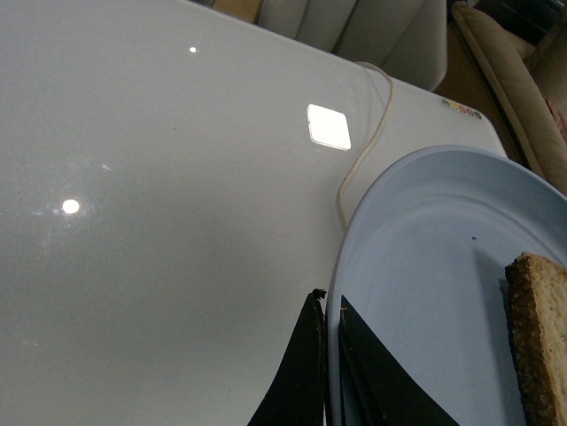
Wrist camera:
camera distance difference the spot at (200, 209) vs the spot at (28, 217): 8.1 centimeters
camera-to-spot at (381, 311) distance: 12.2 centimeters
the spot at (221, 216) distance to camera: 40.3 centimeters
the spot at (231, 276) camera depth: 37.6 centimeters
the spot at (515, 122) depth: 120.1 centimeters
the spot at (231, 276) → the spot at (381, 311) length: 27.1 centimeters
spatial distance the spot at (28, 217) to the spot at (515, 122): 139.2 centimeters
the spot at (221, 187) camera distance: 42.0 centimeters
